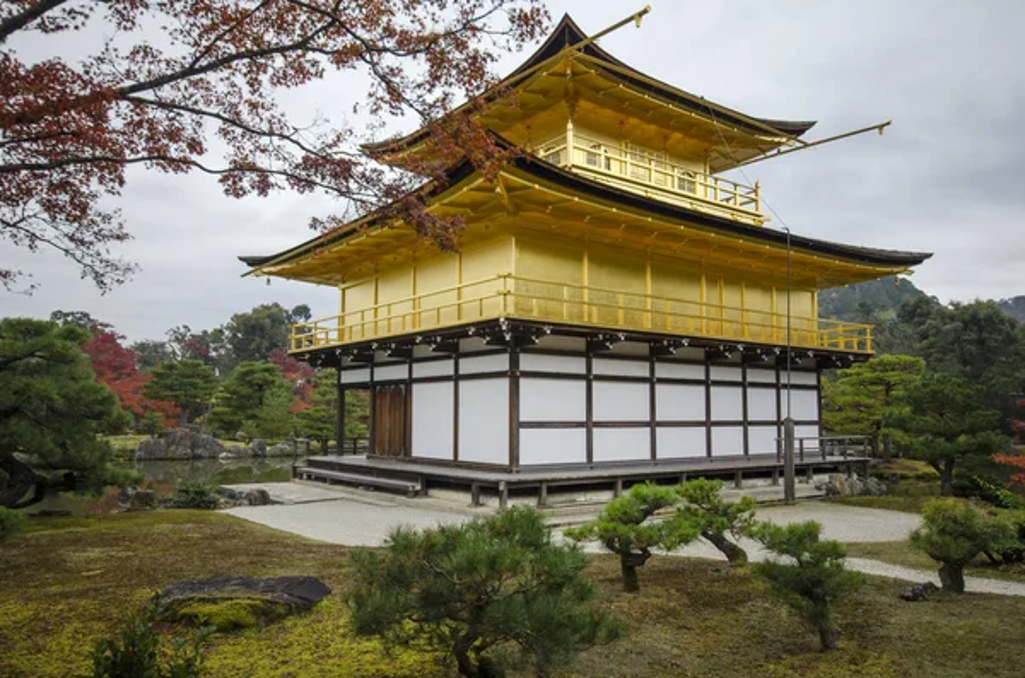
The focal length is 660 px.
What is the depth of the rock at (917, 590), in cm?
673.0
